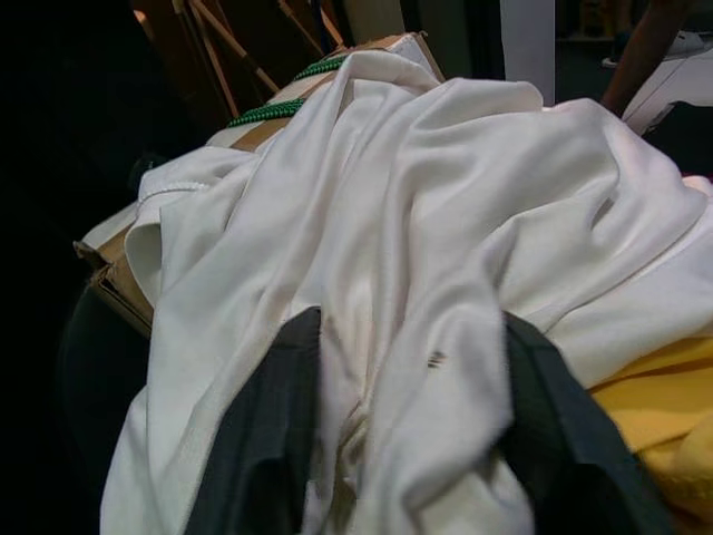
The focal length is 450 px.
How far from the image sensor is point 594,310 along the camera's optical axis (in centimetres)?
10.5

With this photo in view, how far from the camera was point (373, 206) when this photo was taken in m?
0.130

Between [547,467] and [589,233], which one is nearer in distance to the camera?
[547,467]

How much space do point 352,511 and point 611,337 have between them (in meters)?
0.066

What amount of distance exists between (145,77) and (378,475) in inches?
14.31

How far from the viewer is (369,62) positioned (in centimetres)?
19.8

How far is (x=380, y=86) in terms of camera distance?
0.616ft

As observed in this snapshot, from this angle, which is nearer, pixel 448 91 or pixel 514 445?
pixel 514 445

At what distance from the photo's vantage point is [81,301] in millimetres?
290

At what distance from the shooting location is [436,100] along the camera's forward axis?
0.496 feet

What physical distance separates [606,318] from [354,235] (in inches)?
2.57

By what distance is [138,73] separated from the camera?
34.1 centimetres

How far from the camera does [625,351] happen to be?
0.096m

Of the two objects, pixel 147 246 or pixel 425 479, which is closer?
pixel 425 479

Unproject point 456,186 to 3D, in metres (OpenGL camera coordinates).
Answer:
(0.027, 0.021, -0.125)

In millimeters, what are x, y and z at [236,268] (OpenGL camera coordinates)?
(-37, -2, -139)

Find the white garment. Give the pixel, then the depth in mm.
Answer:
[446, 213], 121 mm

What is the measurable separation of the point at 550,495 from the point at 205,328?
99 millimetres
